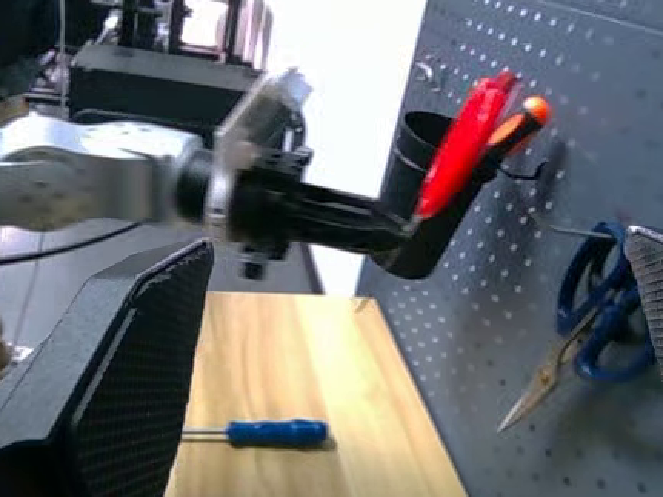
the point at (240,113) z-depth - 13.6 inches
depth of the point at (253,350) - 25.1 inches
the point at (482,334) camera range - 20.4 inches
the point at (616,51) vs the point at (436,283) farther - the point at (436,283)
distance between the point at (616,51) and the point at (436,283) - 12.1 inches
the point at (102,157) vs the point at (406,310) closest - the point at (102,157)
point-to-point distance the point at (482,334)–the point at (253,350) - 9.6 inches
